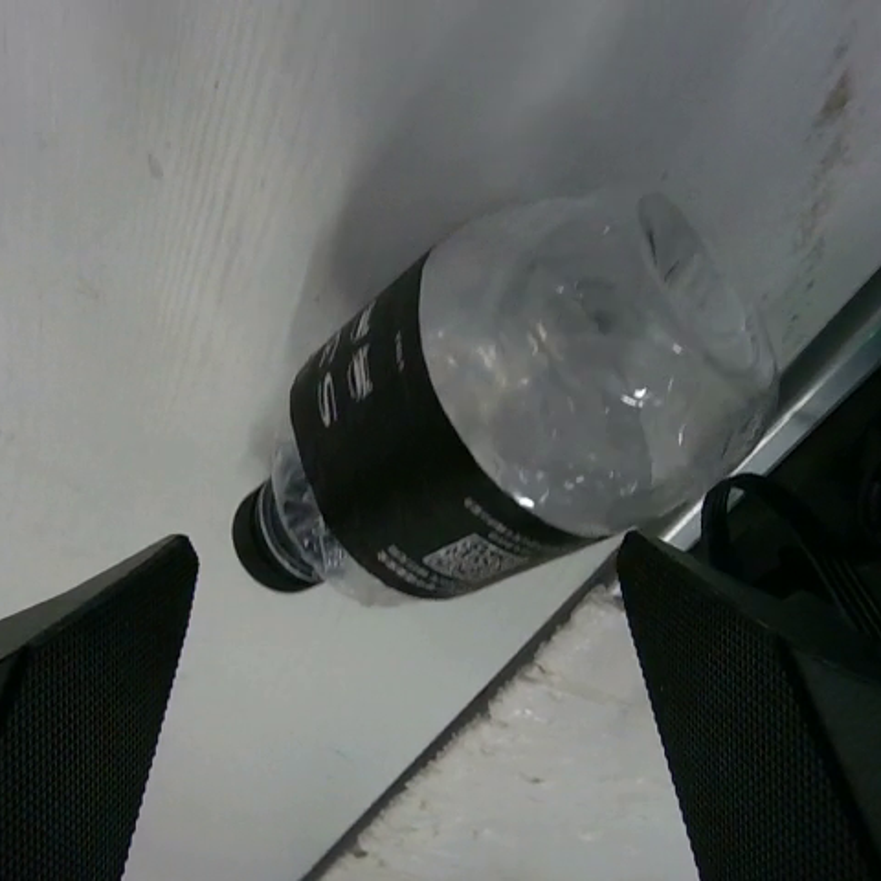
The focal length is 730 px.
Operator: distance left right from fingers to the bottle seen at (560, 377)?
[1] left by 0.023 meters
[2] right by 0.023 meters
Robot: 2
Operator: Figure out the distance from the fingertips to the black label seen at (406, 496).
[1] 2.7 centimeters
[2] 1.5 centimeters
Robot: 1
